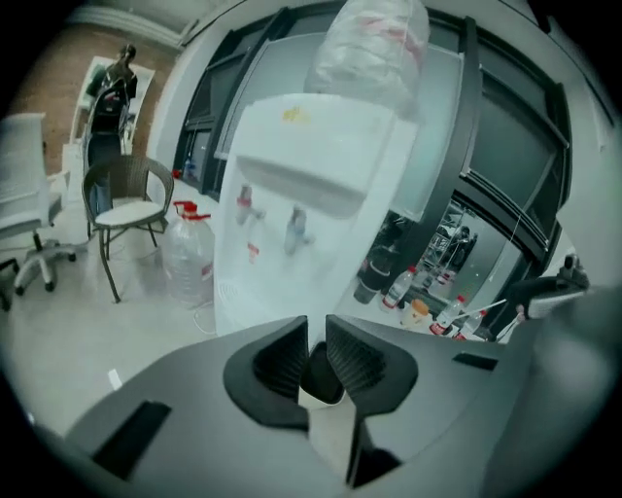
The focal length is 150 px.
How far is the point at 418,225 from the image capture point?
2.057 feet

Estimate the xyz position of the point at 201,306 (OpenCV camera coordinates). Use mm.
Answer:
(-629, 344, 682)

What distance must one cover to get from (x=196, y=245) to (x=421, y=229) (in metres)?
1.060

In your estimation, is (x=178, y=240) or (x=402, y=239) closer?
(x=178, y=240)

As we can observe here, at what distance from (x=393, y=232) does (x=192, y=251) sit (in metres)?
1.064

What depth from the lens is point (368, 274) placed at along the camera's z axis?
56.1 cm

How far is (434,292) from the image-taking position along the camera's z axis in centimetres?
96.6

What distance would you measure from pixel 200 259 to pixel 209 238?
110 millimetres

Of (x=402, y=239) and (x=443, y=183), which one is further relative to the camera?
(x=402, y=239)

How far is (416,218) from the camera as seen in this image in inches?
26.14

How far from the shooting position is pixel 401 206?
71.5 centimetres

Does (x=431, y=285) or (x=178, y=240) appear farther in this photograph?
(x=431, y=285)

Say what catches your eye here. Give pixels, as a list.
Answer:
- water jug (190,253)

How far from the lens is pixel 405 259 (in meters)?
0.669

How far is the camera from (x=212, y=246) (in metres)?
0.663

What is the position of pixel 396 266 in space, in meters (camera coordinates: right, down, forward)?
(0.445, 0.104, 0.715)

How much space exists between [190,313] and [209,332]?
15.9 centimetres

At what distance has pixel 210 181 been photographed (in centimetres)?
118.1
